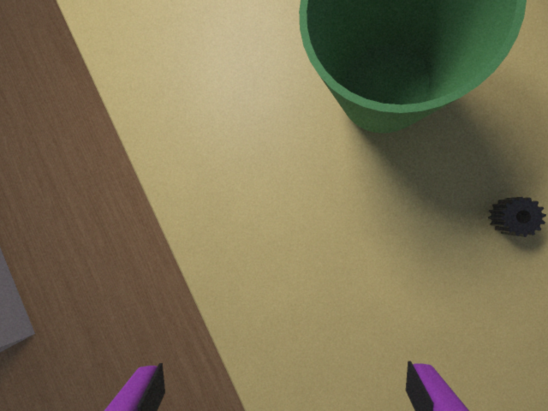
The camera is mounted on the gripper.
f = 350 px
[request] How far back from the lens is the cup @ (405,53)? Answer in inches. Format: JSON
[reply] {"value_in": 8}
[request] How far back from the lens is the gear @ (526,217)? Answer in inches. Format: JSON
[reply] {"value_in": 7}
[request] How far back from the lens is point (26,330)? Answer in inches. Format: JSON
[reply] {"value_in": 45}
[request] How far back from the lens is point (291,373)? Answer in inches. Format: JSON
[reply] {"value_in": 9}
[request] How far back from the lens is point (128,377)? Answer in inches. Format: JSON
[reply] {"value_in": 43}
[request] How far back from the lens is point (79,128)? Answer in inches. Format: JSON
[reply] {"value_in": 45}
